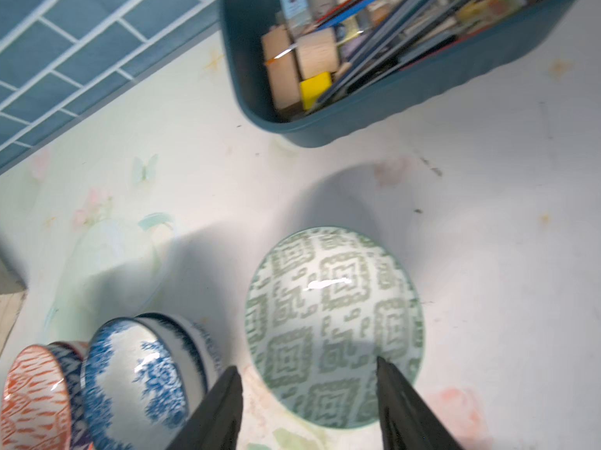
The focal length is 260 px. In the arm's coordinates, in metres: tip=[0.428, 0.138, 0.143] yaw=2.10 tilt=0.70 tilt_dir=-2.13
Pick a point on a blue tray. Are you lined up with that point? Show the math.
Blue tray: at (370, 113)
Going straight down, the gripper lands at: (361, 315)
Offset right in the picture ≈ 0.014 m
Offset up in the picture ≈ 0.148 m
Picture right, in the arm's axes = (cos(yaw), sin(yaw)) = (cos(2.10), sin(2.10)) = (-0.505, 0.863)
Picture up, in the arm's axes = (-sin(yaw), cos(yaw)) = (-0.863, -0.505)
Move = offset right × picture right + offset up × picture up = 0.014 × (-0.505, 0.863) + 0.148 × (-0.863, -0.505) = (-0.135, -0.063) m
Goal = tip + move = (0.428, 0.138) + (-0.135, -0.063) = (0.293, 0.075) m
Distance to move = √((-0.135)² + (-0.063)²) = 0.149 m
Lined up (within 0.02 m)? 0.149 ≥ 0.02, so no
